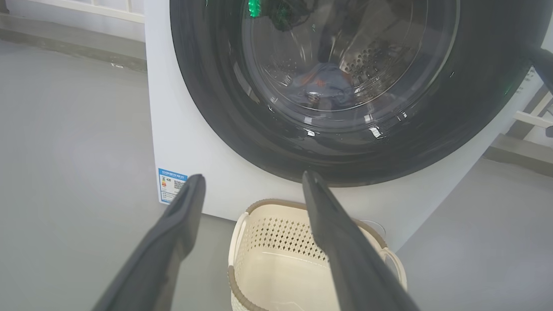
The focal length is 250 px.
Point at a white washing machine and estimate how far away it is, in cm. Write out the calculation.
Pixel: (286, 92)
Endpoints: (150, 104), (524, 104)
Size in pixels = 524 - 150 = 374 px
True size ~ 61.4 cm
Depth = focal length * true size / size in pixels = 250 * 61.4 / 374 = 41.0 cm
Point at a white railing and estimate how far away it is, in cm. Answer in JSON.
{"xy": [60, 1], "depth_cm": 125.6}
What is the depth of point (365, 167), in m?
0.420
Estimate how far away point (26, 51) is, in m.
1.233
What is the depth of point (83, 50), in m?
1.249
